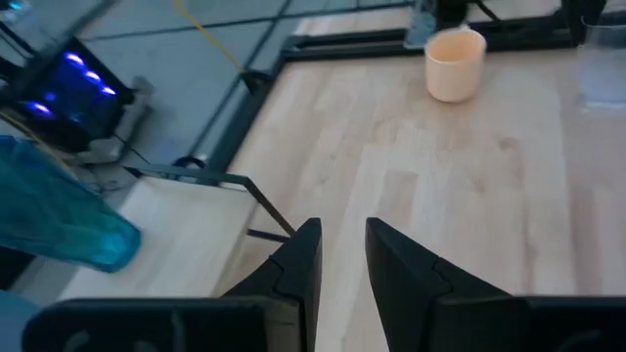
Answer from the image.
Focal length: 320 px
From the wrist camera, does the shared teal tumbler show up left or right of the gripper?
Left.
Ignoring left-right and up-down, how far ahead of the fingers along the tool axis is the shared teal tumbler? Roughly is fine.
About 16 cm.
